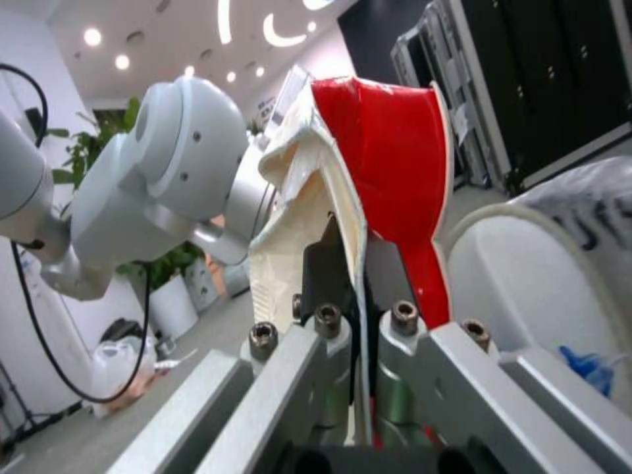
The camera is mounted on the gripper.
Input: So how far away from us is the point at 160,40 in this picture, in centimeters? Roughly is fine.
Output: About 420 cm.
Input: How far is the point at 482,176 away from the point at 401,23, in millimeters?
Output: 4308 mm or so.
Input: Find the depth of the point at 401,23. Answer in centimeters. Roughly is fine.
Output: Depth: 508 cm.
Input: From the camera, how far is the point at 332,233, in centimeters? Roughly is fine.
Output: I'd estimate 13 cm.
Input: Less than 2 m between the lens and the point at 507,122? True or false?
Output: true
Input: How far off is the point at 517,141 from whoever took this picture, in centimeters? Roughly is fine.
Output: Depth: 124 cm.
